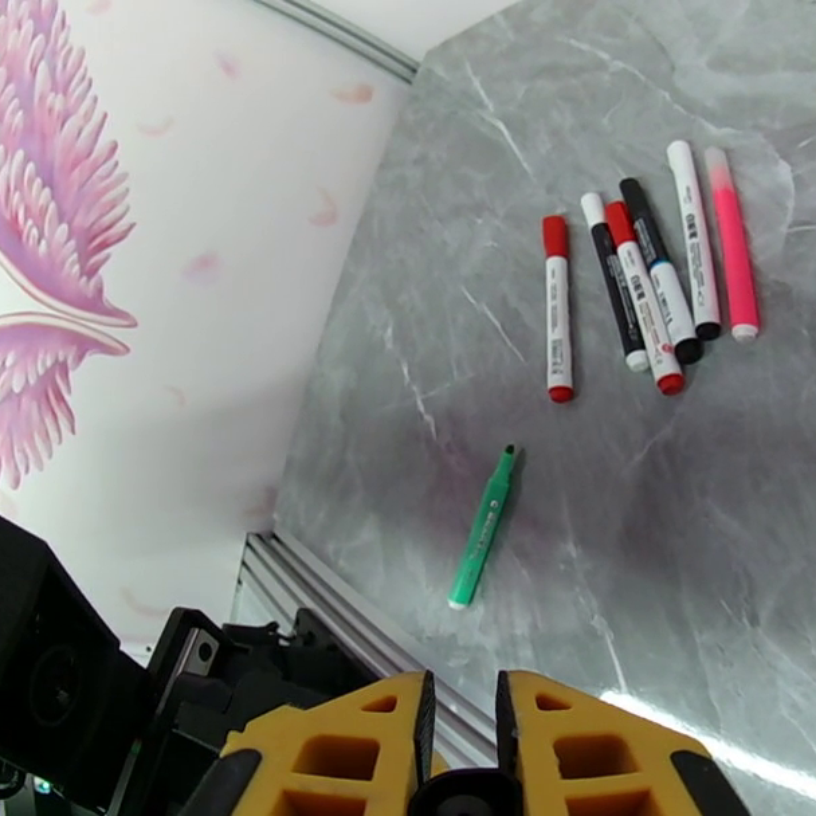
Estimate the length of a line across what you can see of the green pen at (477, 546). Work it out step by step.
Real size ≈ 12.3 cm
Edges: (458, 608), (511, 444)
Size in the image = √((511 - 458)² + (608 - 444)²) = 172 px
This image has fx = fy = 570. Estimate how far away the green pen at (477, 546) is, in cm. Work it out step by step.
Distance from the camera = focal length × real size / size in the image = 570 × 12.3 / 172 = 40.8 cm
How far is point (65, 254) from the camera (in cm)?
53.9
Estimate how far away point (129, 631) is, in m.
0.638
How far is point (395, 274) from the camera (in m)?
0.595
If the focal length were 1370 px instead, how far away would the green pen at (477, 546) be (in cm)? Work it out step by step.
Distance from the camera = focal length × real size / size in the image = 1370 × 12.3 / 172 = 98.0 cm
